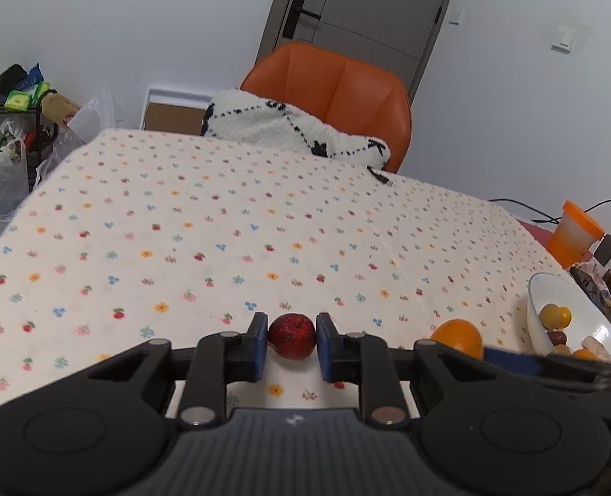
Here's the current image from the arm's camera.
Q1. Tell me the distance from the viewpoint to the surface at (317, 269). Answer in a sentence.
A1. Relative to the camera, the surface at (317, 269) sits at a depth of 25.2 cm.

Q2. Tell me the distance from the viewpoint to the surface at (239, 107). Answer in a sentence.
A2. Relative to the camera, the surface at (239, 107) sits at a depth of 73.5 cm.

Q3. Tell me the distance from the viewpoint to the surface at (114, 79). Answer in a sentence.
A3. Relative to the camera, the surface at (114, 79) sits at a depth of 123.6 cm.

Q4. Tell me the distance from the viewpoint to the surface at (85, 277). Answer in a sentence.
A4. Relative to the camera, the surface at (85, 277) sits at a depth of 17.0 cm.

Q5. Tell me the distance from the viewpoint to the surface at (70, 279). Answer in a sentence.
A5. Relative to the camera, the surface at (70, 279) sits at a depth of 16.4 cm.

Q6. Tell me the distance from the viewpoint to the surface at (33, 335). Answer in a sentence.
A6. Relative to the camera, the surface at (33, 335) sits at a depth of 12.6 cm.

